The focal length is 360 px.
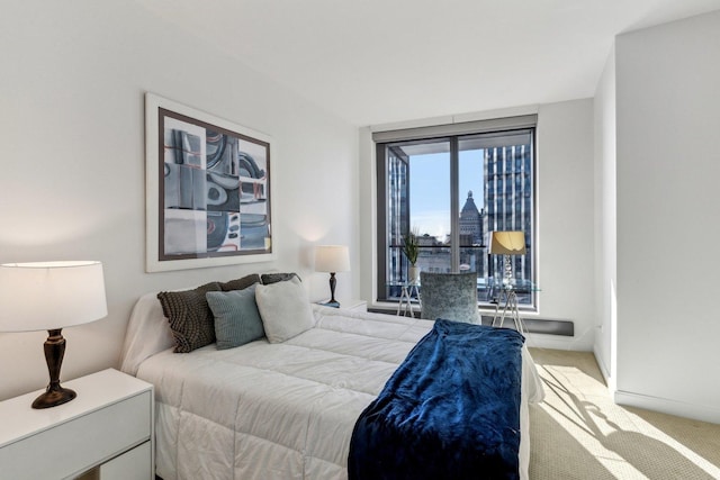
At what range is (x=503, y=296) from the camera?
430 cm

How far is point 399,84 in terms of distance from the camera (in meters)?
3.47

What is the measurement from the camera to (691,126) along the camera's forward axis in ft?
8.09

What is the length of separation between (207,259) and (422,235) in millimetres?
3034

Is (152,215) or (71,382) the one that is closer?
(71,382)

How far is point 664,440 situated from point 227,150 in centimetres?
352

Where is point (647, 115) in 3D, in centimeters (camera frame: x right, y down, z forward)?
(205, -89, 258)

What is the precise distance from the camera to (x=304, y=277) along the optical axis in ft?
12.1

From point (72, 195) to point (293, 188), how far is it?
1.87 m

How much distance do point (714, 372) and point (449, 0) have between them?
3.01 meters

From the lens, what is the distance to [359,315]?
114 inches

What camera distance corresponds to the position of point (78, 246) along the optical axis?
1.92 meters

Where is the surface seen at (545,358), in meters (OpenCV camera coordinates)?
(1.90, 1.22, 3.72)

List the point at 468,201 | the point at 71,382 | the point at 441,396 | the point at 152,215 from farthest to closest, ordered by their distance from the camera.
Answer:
the point at 468,201, the point at 152,215, the point at 71,382, the point at 441,396

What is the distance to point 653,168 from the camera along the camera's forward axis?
257 centimetres

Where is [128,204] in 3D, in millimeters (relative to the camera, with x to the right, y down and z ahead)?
(-1372, -214, 2145)

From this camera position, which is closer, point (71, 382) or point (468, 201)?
point (71, 382)

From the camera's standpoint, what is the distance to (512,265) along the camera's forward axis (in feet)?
14.6

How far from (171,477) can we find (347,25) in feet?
9.29

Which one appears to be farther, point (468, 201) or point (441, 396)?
point (468, 201)

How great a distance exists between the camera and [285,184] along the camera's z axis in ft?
11.2

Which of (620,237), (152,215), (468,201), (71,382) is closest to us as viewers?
(71,382)

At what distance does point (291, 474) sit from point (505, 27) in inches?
115
